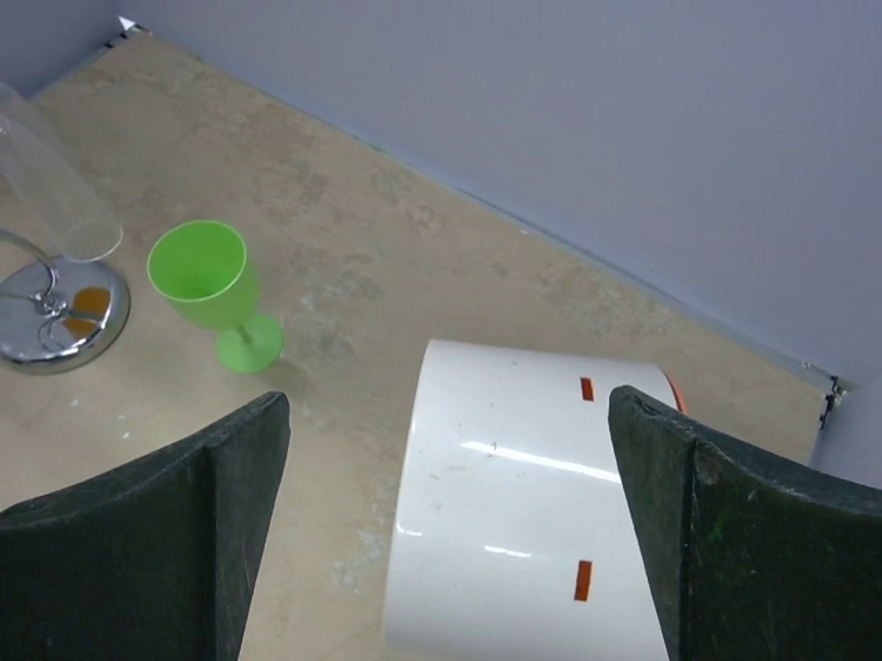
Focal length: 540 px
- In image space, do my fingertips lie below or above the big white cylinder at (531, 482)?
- above
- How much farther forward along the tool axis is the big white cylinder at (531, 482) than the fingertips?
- 0.047 m
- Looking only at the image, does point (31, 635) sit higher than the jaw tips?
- no
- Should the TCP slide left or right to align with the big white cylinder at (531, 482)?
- right
